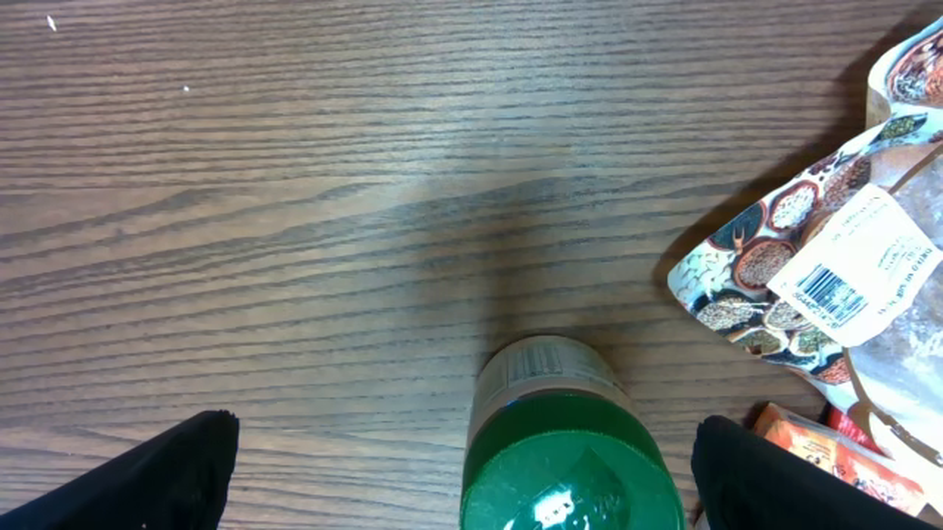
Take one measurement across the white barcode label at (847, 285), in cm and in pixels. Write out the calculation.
Physical span ≈ 4.7 cm
Edge pixels: (812, 321), (912, 219)
Span in the image = √((912 − 812)² + (321 − 219)²) = 143 px
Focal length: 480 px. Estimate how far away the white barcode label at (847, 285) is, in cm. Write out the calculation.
Distance = focal length × physical span ÷ span in the image = 480 × 4.7 ÷ 143 = 15.8 cm
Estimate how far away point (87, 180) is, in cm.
21.9
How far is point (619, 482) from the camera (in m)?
0.134
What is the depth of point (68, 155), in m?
0.218
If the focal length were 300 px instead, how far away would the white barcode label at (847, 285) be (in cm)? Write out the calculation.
Distance = focal length × physical span ÷ span in the image = 300 × 4.7 ÷ 143 = 9.9 cm
